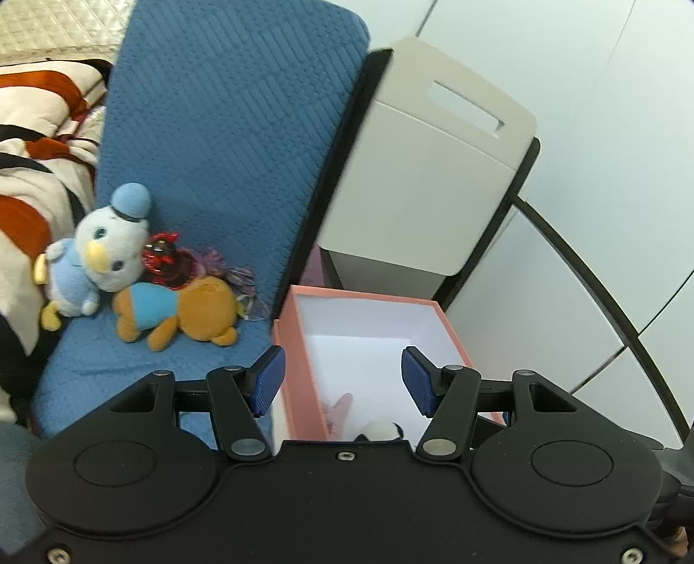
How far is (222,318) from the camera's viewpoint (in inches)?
21.32

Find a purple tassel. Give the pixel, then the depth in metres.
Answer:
(224, 269), 0.574 metres

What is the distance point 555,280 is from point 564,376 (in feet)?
0.578

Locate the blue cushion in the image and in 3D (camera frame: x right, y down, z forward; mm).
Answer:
(224, 129), at (-187, -233, 440)

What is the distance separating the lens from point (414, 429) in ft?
1.896

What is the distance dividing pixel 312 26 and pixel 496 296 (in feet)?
1.977

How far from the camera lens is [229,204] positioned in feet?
1.696

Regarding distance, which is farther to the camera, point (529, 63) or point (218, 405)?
point (529, 63)

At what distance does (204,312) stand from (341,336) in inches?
11.17

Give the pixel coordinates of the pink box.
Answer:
(299,370)

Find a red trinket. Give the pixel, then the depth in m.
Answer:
(165,260), 0.459 m

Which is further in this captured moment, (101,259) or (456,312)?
(456,312)

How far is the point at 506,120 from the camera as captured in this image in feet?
1.496

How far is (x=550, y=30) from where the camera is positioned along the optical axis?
47.7cm

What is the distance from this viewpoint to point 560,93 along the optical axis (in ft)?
1.634

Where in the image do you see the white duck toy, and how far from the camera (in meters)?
[102,256], 0.397 meters

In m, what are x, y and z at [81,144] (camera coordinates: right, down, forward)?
(-0.592, -0.304, 0.499)

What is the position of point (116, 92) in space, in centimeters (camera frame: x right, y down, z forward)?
(-35.8, -29.3, 35.1)

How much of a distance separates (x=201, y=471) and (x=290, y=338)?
1.591 ft

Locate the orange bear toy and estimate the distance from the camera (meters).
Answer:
(189, 313), 0.516 meters

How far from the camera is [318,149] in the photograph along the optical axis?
0.479 metres

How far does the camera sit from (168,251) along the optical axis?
470 millimetres
